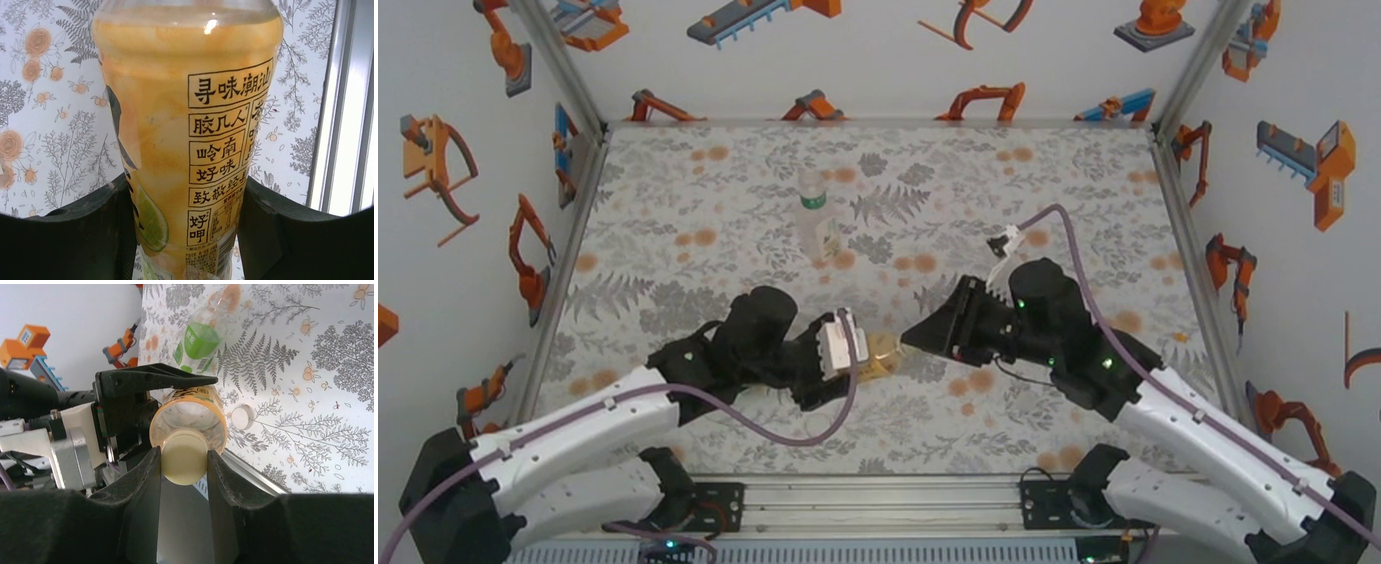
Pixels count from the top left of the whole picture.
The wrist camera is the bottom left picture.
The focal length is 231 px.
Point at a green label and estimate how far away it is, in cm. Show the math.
Position in the image: (201, 339)
Edge pixels: (196, 359), (205, 324)
Size in the image = sqrt((205 - 196)^2 + (359 - 324)^2) = 36 px
Physical size ≈ 6.3 cm
Distance = focal length * physical size / size in the image = 231 * 6.3 / 36 = 40.4 cm
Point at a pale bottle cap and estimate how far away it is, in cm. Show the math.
Position in the image: (184, 456)
Edge pixels: (182, 484), (186, 428)
Size in the image = sqrt((186 - 182)^2 + (484 - 428)^2) = 56 px
Physical size ≈ 3.5 cm
Distance = focal length * physical size / size in the image = 231 * 3.5 / 56 = 14.4 cm
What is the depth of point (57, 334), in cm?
62.6
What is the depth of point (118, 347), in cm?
73.6
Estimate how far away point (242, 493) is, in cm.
7.7
